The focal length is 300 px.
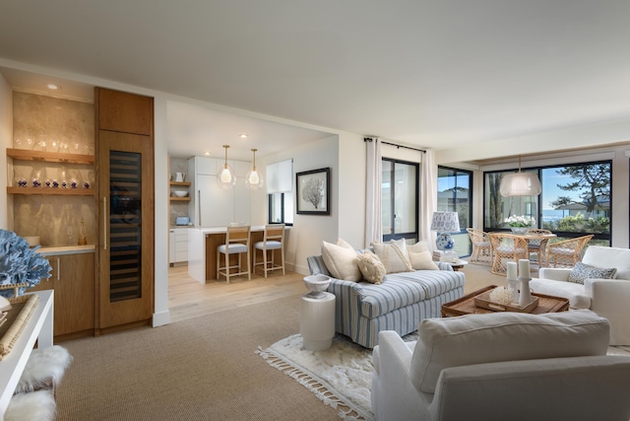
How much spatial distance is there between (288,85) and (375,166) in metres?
2.60

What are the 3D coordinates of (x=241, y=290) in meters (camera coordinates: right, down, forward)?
(-1.13, 1.23, 4.67)

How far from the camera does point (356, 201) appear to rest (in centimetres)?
520

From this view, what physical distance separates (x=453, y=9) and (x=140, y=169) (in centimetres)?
311

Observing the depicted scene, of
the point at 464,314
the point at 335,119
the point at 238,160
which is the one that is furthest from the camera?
the point at 238,160

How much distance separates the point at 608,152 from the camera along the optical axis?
5738mm

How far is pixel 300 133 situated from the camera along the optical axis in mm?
4906

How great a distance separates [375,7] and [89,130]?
3278mm

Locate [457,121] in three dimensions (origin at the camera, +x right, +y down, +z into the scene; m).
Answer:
(2.08, -1.30, 4.43)

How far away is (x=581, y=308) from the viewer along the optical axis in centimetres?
288

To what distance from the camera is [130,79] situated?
2939 mm

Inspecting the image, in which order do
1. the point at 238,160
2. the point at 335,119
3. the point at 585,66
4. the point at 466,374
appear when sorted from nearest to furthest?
the point at 466,374 < the point at 585,66 < the point at 335,119 < the point at 238,160

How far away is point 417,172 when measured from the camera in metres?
6.47

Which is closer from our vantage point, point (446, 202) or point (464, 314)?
point (464, 314)

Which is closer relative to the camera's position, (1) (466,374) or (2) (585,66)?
(1) (466,374)

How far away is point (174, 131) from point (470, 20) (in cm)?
422

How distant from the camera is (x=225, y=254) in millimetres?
5211

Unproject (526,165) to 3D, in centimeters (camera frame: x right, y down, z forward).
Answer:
(476, -102, 682)

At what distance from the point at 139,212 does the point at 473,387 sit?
10.8 feet

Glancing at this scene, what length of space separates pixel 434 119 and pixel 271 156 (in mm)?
3642

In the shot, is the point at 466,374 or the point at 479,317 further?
the point at 479,317

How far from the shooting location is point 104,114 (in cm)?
300

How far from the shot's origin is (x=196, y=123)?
14.2ft
